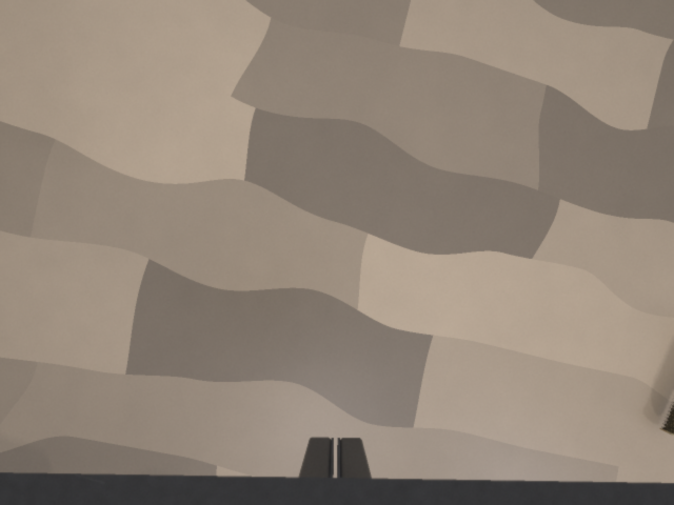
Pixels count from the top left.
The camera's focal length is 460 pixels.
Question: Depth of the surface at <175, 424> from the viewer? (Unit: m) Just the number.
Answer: 0.245

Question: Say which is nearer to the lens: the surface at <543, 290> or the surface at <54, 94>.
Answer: surface at <54, 94>

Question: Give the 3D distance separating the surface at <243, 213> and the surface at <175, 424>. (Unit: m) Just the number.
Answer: 0.118

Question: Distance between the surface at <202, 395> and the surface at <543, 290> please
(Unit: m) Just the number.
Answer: 0.205

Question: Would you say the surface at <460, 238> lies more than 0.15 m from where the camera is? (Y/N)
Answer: Y

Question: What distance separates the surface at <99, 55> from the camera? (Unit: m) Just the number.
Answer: 0.233

